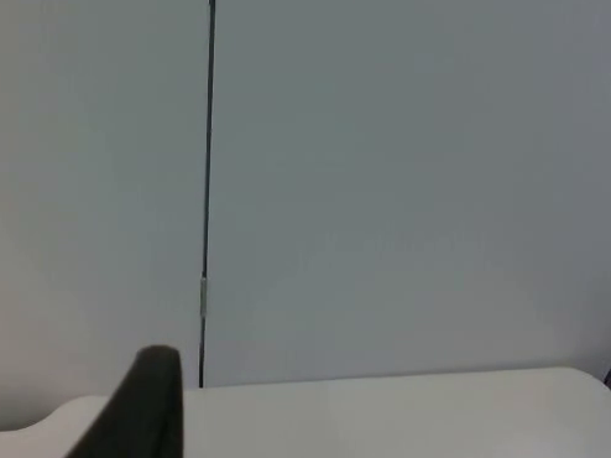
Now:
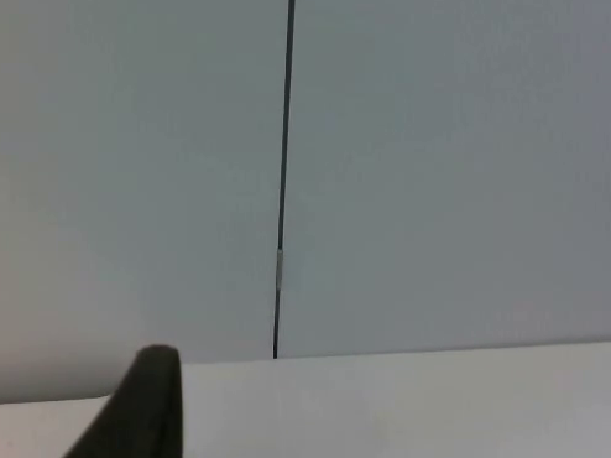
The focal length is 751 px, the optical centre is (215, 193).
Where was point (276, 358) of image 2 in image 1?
[203, 387]
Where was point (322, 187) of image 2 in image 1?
[245, 213]
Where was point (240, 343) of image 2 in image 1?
hidden
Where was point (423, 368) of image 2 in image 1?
[348, 395]
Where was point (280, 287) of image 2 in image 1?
[204, 314]
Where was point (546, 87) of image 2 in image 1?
[460, 117]
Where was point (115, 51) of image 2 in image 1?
[31, 72]
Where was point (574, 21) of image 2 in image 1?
[485, 54]
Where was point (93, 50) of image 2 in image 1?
[8, 71]
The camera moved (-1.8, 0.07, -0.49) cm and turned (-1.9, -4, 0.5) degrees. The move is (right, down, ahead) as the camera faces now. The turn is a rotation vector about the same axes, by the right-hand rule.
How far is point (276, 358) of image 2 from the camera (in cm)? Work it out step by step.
Match in image 1: (203, 387)
Lens distortion: small
Without the rotation = (203, 387) rotated by (1.9, 4, -0.5) degrees = (257, 361)
Shift in x = 257 - 276 = -19 px
Pixels from centre = 257 - 215 = 42 px
Depth = (focal length * move right - pixels from centre * move ahead) / shift = (751 * (-1.8) - 42 * (-0.49)) / (-19) = (-1351.8 - (-20.58)) / (-19) = -1331.22 / (-19) = 70.1 cm
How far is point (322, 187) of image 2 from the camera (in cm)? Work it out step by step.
Match in image 1: (245, 213)
Lens distortion: small
Without the rotation = (245, 213) rotated by (1.9, 4, -0.5) degrees = (298, 188)
Shift in x = 298 - 322 = -24 px
Pixels from centre = 298 - 215 = 83 px
Depth = (focal length * move right - pixels from centre * move ahead) / shift = (751 * (-1.8) - 83 * (-0.49)) / (-24) = (-1351.8 - (-40.67)) / (-24) = -1311.13 / (-24) = 54.6 cm
